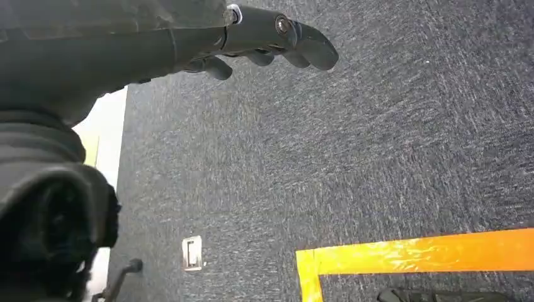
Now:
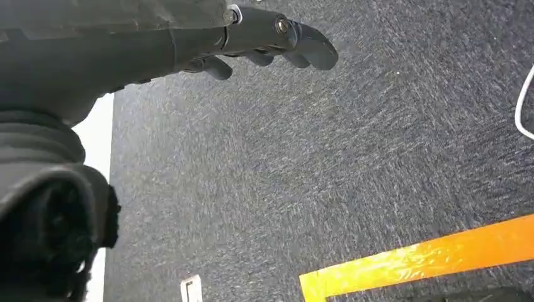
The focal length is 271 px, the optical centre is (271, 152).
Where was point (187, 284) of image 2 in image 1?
[188, 243]
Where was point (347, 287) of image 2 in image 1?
[340, 269]
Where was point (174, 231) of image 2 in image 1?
[180, 192]
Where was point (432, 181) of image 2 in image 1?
[444, 180]
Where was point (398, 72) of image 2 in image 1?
[428, 60]
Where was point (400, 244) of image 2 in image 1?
[400, 236]
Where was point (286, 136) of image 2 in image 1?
[301, 114]
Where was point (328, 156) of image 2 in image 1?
[340, 140]
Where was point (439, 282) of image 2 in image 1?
[432, 277]
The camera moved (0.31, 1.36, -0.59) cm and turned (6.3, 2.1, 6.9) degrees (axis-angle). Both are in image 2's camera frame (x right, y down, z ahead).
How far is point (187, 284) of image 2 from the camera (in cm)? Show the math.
Match in image 1: (188, 243)
Lens distortion: small
Corrected for the turn = (188, 243) rotated by (-6.3, -2.1, -6.9) degrees = (187, 290)
Parallax in y = 290 − 284 = 6 px, too small to triangulate
Depth ≈ 96.1 cm
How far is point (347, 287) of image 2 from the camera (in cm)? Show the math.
Match in image 1: (340, 269)
Lens distortion: small
Corrected for the turn = (340, 269) rotated by (-6.3, -2.1, -6.9) degrees = (349, 296)
Parallax in y = 296 − 287 = 9 px, too small to triangulate
Depth ≈ 58.4 cm
